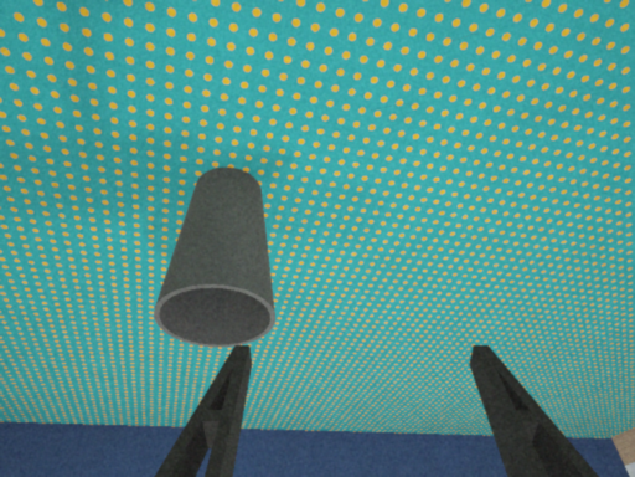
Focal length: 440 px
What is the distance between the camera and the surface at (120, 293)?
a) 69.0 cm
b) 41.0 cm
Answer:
b)
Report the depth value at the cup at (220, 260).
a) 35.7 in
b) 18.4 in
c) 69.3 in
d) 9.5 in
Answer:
d)
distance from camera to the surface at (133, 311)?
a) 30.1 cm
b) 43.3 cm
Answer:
b)
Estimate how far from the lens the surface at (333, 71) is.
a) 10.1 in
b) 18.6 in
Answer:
a)
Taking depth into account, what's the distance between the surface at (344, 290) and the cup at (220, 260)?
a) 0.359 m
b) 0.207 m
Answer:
b)
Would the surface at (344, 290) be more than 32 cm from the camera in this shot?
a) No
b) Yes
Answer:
b)
